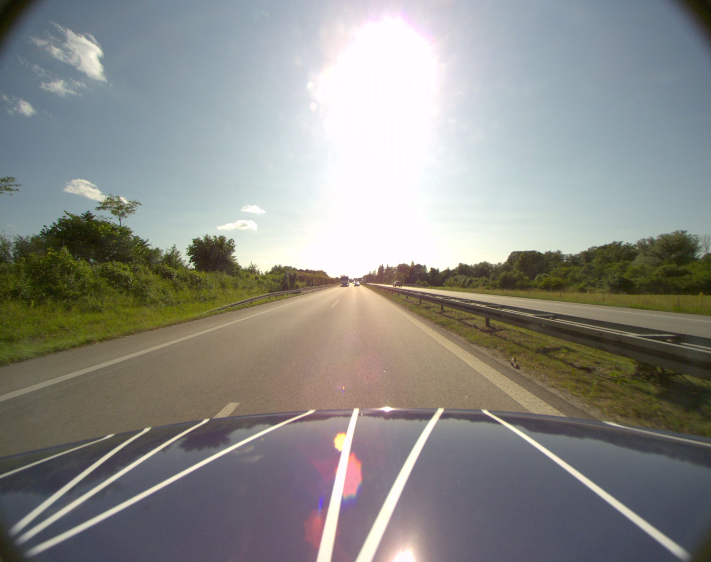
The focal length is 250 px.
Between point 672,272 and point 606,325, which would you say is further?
point 672,272

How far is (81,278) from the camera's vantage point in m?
11.4

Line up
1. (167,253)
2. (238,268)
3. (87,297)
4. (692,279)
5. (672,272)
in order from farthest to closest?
(672,272)
(692,279)
(238,268)
(167,253)
(87,297)

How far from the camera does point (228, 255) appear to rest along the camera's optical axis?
97.9 feet

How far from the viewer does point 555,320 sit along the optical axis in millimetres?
9929

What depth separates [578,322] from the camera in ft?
31.3

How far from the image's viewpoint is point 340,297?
83.4 ft

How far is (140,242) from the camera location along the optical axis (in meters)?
16.5

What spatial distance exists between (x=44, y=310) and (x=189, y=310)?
653 centimetres

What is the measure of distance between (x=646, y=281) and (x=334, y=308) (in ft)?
180

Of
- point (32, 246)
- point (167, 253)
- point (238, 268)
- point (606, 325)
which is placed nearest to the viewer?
point (606, 325)

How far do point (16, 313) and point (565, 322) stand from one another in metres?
19.7

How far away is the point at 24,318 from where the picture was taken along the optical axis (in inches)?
345

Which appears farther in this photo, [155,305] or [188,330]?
[155,305]

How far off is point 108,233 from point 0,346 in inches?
408

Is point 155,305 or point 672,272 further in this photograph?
point 672,272

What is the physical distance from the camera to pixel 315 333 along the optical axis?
8.14m

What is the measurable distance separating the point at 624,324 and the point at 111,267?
2411 cm

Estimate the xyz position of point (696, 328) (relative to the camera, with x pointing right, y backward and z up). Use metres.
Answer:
(11.52, -8.47, -1.51)

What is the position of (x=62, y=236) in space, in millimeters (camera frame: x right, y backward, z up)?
(-15575, -13212, 2475)

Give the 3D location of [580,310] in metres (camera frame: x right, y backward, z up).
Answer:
(11.90, -13.27, -1.43)

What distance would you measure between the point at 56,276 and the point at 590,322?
21.7m

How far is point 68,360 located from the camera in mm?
6254
